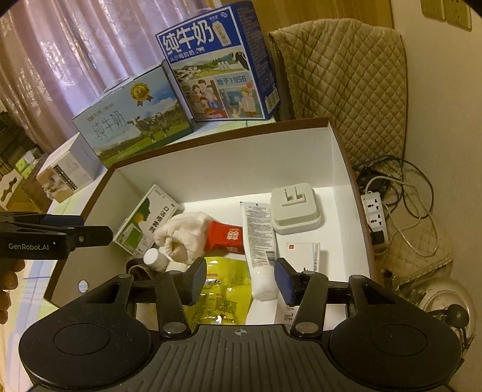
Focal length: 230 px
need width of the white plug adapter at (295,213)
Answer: 2.3 inches
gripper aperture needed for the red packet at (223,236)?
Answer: 1.8 inches
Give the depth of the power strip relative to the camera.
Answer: 21.4 inches
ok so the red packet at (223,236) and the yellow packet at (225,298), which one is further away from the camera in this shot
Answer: the red packet
